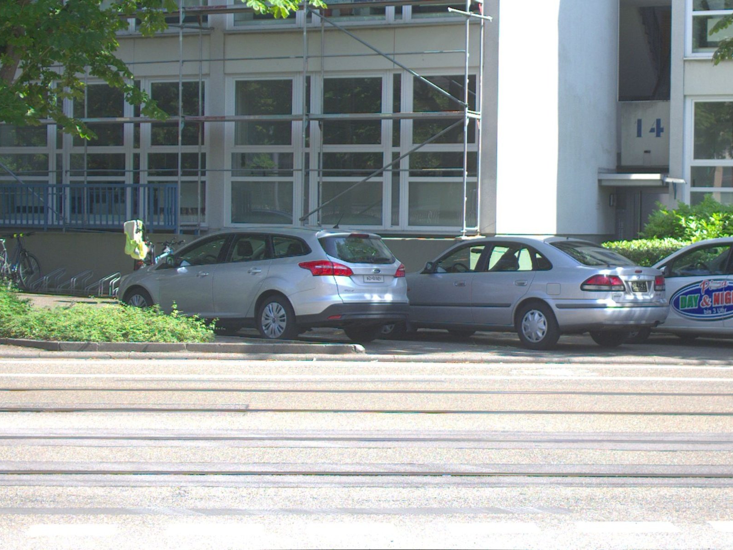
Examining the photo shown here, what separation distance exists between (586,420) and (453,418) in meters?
1.04

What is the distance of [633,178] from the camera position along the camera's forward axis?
109 ft

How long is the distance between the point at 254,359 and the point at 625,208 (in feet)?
59.9

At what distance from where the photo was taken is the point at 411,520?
8409 millimetres

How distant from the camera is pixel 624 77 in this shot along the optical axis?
3429 cm

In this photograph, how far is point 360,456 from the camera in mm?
10438

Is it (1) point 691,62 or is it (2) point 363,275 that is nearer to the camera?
(2) point 363,275

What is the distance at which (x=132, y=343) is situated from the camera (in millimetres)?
18048

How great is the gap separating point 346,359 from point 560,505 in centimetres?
928

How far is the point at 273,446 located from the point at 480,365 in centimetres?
732

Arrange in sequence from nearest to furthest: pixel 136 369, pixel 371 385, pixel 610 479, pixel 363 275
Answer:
pixel 610 479 < pixel 371 385 < pixel 136 369 < pixel 363 275

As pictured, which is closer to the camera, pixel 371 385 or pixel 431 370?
pixel 371 385

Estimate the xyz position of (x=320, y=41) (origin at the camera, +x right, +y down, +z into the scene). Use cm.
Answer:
(-85, -427, 2885)

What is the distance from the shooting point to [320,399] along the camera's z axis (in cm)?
1361

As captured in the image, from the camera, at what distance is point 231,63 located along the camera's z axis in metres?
29.8

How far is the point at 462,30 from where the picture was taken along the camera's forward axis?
2784 cm

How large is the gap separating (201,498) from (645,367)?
9.95 meters

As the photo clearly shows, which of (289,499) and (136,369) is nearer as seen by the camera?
(289,499)

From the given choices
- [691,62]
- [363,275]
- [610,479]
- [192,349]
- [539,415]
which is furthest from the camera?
[691,62]

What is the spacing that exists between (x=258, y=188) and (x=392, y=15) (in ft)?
15.1

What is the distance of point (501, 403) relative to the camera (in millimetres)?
13433

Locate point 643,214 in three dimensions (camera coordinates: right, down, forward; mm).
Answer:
(6113, -1331, 34584)

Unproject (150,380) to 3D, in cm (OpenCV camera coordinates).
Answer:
(-209, 102, 1527)
